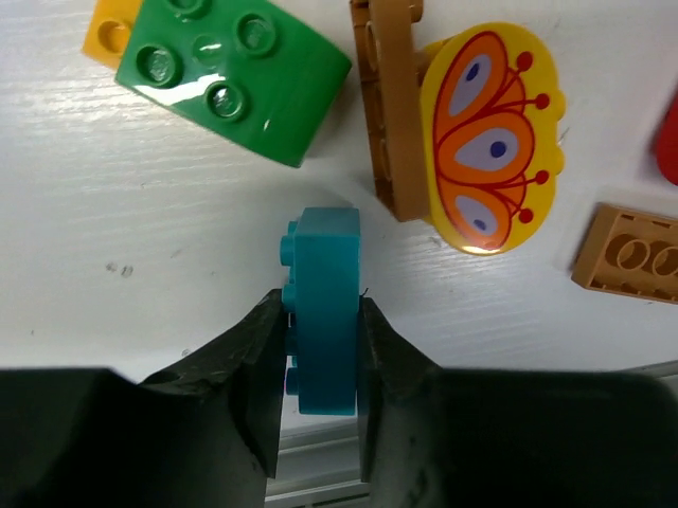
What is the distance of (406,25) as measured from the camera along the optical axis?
0.10 meters

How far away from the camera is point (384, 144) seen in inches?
4.74

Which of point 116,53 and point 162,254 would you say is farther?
point 162,254

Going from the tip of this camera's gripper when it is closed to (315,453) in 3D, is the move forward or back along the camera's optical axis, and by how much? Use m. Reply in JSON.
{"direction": "forward", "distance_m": 0.044}

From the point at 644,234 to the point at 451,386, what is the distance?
164 millimetres

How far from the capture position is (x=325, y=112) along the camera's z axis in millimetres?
111

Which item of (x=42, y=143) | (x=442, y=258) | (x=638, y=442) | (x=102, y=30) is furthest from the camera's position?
(x=442, y=258)

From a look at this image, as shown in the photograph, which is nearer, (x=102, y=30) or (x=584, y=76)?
(x=102, y=30)

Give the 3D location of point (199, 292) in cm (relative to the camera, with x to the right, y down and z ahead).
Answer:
(-5.1, 1.3, 15.2)

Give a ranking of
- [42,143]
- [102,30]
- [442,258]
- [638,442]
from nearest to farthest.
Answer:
1. [638,442]
2. [102,30]
3. [42,143]
4. [442,258]

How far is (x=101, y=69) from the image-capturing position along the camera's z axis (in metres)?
0.12

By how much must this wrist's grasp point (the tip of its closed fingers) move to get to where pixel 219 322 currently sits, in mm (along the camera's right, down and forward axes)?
(-39, 8, 8)

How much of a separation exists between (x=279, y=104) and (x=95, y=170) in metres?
0.07

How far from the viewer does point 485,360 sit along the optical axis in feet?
0.58

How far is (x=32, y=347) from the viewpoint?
152 mm

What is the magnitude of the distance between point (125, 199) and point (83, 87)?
3.5 cm

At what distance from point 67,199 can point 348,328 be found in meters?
0.10

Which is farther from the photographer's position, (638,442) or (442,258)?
(442,258)

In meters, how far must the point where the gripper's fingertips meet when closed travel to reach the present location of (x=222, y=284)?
0.04

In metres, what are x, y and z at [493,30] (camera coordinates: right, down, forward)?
(0.039, -0.057, 0.104)

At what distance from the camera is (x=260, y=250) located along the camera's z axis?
0.15 meters

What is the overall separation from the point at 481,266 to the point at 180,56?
0.408 ft

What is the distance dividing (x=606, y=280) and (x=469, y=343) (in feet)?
0.19

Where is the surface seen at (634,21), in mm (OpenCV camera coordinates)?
(98, -78, 136)

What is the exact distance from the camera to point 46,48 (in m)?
0.12

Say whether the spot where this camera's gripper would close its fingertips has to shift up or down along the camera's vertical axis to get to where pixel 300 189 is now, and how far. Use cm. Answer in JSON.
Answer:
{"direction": "up", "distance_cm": 4.0}

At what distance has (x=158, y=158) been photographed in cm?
13.4
